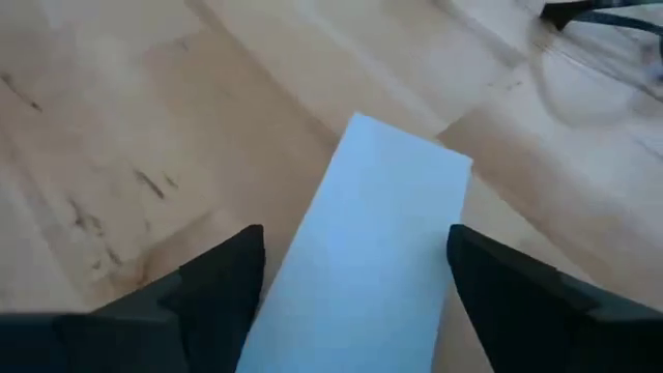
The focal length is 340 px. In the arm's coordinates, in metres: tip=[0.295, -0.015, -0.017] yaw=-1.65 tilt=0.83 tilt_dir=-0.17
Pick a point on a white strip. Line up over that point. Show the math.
White strip: pixel (372, 250)
Going straight down, the gripper lands at: (362, 243)
Gap right in the image ≈ 0.003 m
Gap up in the image ≈ -0.003 m
Image right, in the arm's axes = (cos(yaw), sin(yaw)) = (cos(-1.65), sin(-1.65)) = (-0.079, -0.997)
Image up, in the arm's axes = (-sin(yaw), cos(yaw)) = (0.997, -0.079)
Move = gap right · image right + gap up · image up = 0.003 · (-0.079, -0.997) + (-0.003) · (0.997, -0.079) = (-0.003, -0.003) m
New position = tip + move = (0.295, -0.015) + (-0.003, -0.003) = (0.292, -0.018) m
Distance to move = √((-0.003)² + (-0.003)²) = 0.004 m
Lined up already (within 0.02 m)? 0.004 < 0.02, so yes
